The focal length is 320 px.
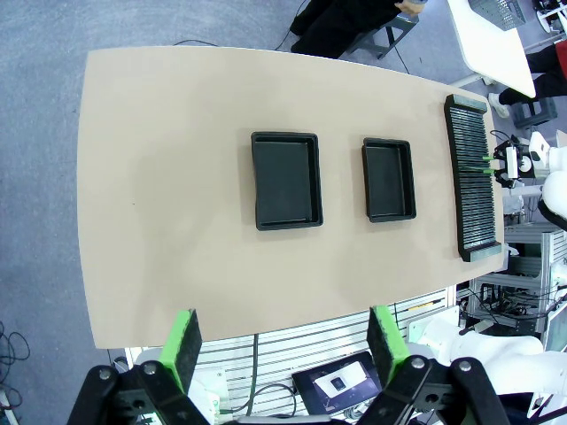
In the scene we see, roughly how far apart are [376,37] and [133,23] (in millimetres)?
1493

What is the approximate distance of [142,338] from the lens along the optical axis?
0.542 metres

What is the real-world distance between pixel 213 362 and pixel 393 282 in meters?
0.486

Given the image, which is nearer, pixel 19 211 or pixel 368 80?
pixel 368 80

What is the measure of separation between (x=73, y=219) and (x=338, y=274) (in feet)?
3.905

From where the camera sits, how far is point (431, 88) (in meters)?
0.802

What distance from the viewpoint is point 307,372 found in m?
0.798

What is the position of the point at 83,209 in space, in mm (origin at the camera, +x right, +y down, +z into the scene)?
(-370, -13, 510)

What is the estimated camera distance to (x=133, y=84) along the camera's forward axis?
53.9cm

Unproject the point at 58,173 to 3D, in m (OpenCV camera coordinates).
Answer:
(-1.024, -0.194, 1.183)

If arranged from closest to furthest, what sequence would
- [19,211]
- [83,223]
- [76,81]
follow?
[83,223] → [19,211] → [76,81]

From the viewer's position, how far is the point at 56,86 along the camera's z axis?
3.815ft

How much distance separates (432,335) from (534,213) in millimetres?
2466

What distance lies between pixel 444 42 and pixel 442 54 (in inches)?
6.07

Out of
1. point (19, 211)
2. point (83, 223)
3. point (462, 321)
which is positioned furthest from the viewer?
point (462, 321)

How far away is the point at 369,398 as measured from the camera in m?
0.745

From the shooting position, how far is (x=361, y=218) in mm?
707

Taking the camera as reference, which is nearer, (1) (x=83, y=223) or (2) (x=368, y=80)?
(1) (x=83, y=223)

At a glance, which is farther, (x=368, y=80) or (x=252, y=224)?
(x=368, y=80)

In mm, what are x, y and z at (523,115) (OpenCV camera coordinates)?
(2339, -990, 2383)

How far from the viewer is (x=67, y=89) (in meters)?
1.188

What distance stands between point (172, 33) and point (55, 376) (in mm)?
1837

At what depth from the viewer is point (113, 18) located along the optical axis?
49.30 inches
